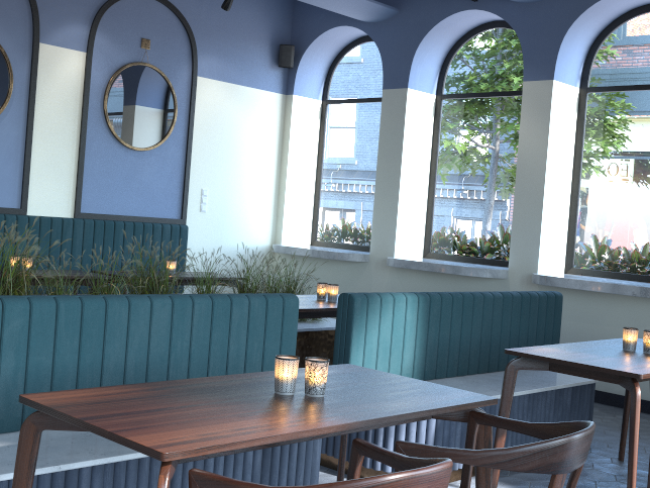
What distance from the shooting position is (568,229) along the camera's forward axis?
26.9 feet

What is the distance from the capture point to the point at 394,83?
354 inches

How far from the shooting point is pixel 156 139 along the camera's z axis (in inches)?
346

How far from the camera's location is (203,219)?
30.6 ft

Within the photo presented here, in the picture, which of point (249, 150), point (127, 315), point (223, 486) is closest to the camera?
point (223, 486)

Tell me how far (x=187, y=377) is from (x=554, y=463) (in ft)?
6.06

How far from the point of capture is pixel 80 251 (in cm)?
819

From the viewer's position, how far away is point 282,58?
9824 mm

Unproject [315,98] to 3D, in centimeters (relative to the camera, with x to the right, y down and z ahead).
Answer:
(-11, -167, 1024)

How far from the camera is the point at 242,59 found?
9.54 meters

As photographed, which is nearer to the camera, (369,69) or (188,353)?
(188,353)

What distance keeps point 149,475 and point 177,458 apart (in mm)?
1234

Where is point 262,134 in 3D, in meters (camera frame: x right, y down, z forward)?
(-0.69, -1.20, 9.84)

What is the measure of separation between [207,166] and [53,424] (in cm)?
689

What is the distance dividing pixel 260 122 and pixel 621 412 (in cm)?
484

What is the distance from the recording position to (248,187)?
9.75m

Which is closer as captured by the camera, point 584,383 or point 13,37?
point 584,383

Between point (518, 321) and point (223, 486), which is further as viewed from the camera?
point (518, 321)

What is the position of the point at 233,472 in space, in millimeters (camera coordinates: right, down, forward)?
(-364, 907, 3570)

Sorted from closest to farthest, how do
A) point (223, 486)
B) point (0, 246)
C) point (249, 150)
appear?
point (223, 486) → point (0, 246) → point (249, 150)

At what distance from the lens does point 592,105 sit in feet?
26.5

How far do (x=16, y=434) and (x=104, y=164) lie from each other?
5415 mm

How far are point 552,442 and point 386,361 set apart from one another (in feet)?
7.86
